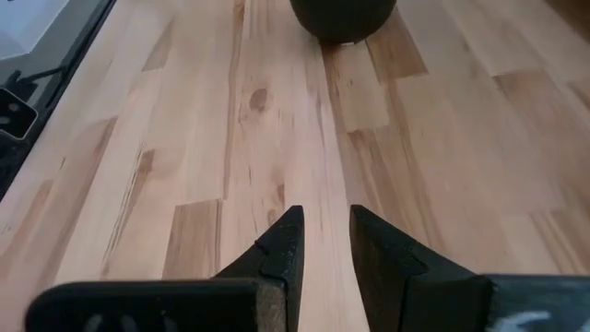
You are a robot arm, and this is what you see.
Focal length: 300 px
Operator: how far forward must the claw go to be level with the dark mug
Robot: 20.0 cm
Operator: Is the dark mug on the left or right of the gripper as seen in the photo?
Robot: Right
